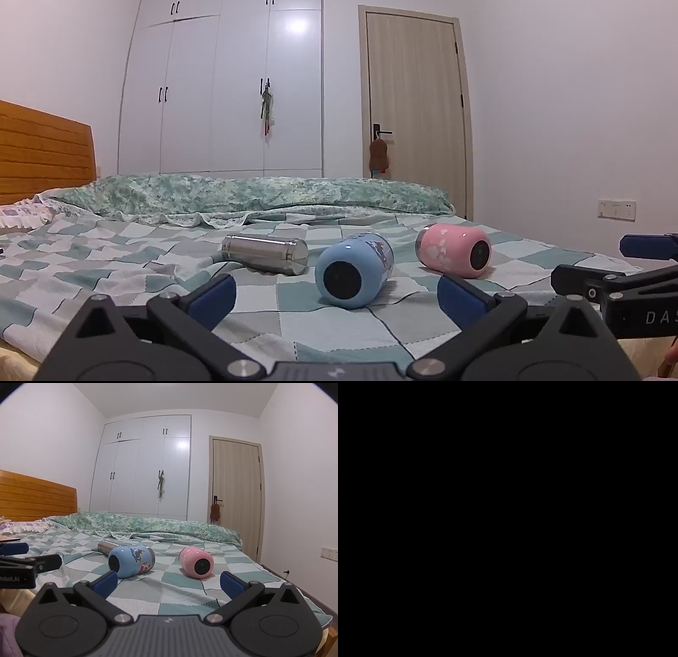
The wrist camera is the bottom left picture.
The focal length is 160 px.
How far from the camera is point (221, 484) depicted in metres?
2.208

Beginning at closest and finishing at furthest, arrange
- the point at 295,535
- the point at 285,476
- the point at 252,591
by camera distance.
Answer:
the point at 252,591 → the point at 295,535 → the point at 285,476

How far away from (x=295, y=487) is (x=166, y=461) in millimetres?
1890

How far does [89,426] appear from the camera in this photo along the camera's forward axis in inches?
79.32

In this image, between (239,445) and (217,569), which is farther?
(239,445)

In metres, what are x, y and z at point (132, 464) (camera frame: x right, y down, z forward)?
(-0.634, -1.184, 2.377)

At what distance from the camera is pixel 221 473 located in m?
2.192

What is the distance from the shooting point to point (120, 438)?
7.804ft

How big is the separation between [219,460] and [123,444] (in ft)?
5.501

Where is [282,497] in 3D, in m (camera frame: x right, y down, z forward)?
(1.464, -0.498, 1.636)

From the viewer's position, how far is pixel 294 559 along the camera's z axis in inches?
52.14

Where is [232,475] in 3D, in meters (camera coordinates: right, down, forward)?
(0.951, -0.914, 2.171)

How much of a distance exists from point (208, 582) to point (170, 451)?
2.403 meters

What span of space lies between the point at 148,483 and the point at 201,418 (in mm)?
1522

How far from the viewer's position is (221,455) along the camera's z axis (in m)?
2.167

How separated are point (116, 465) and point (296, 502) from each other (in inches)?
106.96

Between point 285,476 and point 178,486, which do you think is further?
point 178,486

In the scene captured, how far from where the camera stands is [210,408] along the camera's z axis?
2.079 m

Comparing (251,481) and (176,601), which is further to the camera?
(251,481)

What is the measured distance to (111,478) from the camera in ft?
8.040

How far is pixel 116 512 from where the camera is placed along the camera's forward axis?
246.8cm

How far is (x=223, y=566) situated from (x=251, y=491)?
6.961ft

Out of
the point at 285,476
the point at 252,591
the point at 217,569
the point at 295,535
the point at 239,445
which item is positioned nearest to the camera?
the point at 252,591
